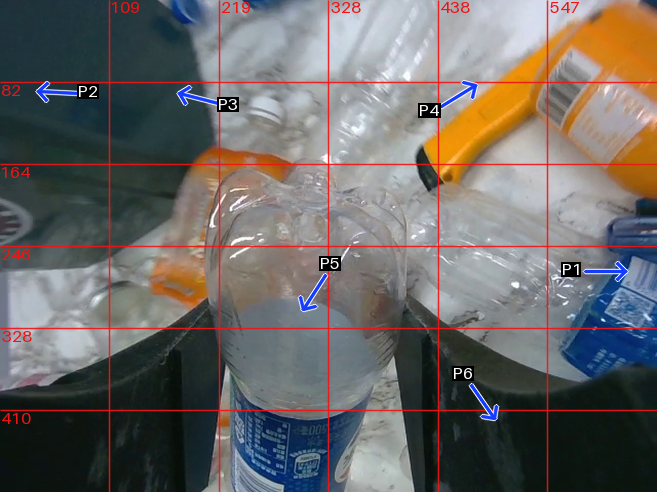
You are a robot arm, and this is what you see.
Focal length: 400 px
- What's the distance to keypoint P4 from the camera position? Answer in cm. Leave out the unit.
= 27.2
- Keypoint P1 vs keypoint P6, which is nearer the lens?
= keypoint P6
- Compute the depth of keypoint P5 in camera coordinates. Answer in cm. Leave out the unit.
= 11.3
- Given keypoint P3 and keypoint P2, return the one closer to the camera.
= keypoint P2
